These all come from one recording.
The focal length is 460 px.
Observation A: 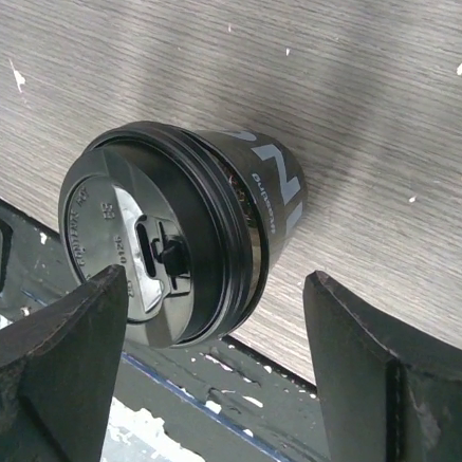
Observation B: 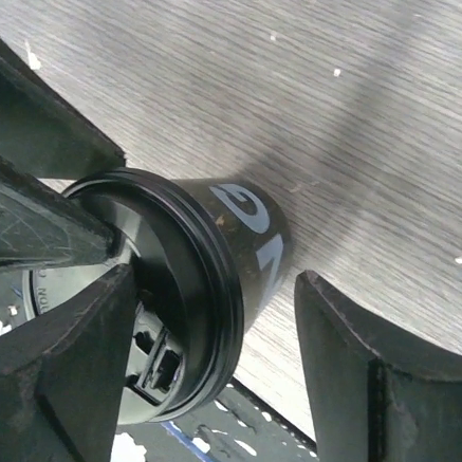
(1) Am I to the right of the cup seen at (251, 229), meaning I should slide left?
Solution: No.
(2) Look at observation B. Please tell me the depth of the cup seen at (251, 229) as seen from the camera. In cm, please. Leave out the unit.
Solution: 18.2
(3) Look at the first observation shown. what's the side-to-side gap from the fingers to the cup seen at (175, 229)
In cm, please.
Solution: left 1.3
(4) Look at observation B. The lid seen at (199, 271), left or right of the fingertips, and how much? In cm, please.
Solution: left 0.5
